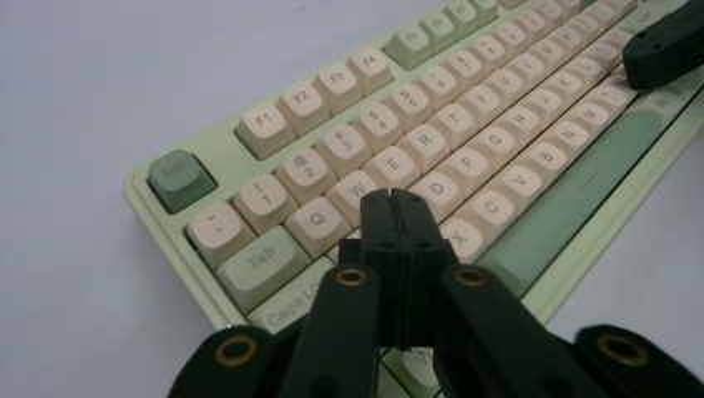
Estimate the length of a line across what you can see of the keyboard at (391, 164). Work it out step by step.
True size ≈ 23.6 cm
Edge pixels: (127, 176), (678, 152)
Apparent size = √((678 - 127)² + (176 - 152)²) = 552 px
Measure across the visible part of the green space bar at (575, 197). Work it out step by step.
True size ≈ 1.7 cm
Edge pixels: (558, 180), (591, 212)
Apparent size = √((591 - 558)² + (212 - 180)²) = 46 px
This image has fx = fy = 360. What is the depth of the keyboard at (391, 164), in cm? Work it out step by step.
Depth = focal length × true size / apparent size = 360 × 23.6 / 552 = 15.4 cm
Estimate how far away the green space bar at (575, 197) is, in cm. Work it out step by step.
Depth = focal length × true size / apparent size = 360 × 1.7 / 46 = 13.3 cm
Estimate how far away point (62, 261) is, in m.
0.15
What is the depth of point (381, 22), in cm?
24.6
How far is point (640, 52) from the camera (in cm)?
16.7
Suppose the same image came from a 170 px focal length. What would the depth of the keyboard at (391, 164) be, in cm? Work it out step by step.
Depth = focal length × true size / apparent size = 170 × 23.6 / 552 = 7.3 cm
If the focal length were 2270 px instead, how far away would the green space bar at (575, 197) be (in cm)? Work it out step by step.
Depth = focal length × true size / apparent size = 2270 × 1.7 / 46 = 83.9 cm
